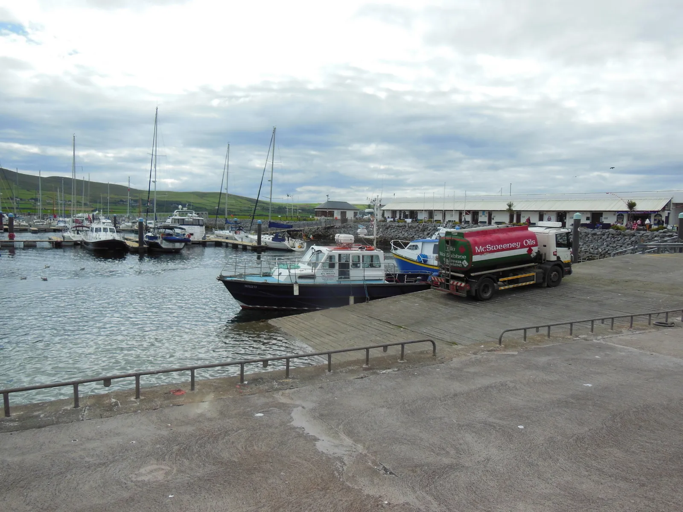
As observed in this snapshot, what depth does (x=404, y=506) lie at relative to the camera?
530cm

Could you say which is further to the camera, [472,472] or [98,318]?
[98,318]

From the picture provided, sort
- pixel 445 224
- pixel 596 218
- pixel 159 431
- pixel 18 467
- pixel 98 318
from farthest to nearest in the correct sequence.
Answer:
1. pixel 596 218
2. pixel 445 224
3. pixel 98 318
4. pixel 159 431
5. pixel 18 467

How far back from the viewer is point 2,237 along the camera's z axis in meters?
71.5

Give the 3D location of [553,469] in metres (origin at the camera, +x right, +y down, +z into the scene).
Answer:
(2.70, 2.72, 6.16)

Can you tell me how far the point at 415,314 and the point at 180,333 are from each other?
9867 millimetres

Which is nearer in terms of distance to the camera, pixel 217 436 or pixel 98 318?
pixel 217 436

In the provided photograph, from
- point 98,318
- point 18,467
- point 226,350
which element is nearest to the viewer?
point 18,467

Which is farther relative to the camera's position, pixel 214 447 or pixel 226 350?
pixel 226 350

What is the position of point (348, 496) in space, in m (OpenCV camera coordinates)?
(0.08, 2.72, 5.48)

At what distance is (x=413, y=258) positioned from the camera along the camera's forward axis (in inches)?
1096

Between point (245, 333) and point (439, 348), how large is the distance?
32.6 ft

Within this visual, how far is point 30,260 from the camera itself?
48406mm

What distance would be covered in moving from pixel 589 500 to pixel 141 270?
41587 mm

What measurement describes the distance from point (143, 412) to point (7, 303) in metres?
23.6

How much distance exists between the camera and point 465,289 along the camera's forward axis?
66.0 ft

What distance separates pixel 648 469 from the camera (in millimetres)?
6141

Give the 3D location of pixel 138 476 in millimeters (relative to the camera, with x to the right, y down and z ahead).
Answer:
(-2427, 2636, 5770)

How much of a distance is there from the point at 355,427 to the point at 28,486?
13.9 feet

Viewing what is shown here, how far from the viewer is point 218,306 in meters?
26.2

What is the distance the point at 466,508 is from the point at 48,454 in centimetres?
525

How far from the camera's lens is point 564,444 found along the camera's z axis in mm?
6859

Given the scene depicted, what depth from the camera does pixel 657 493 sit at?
5.59 m
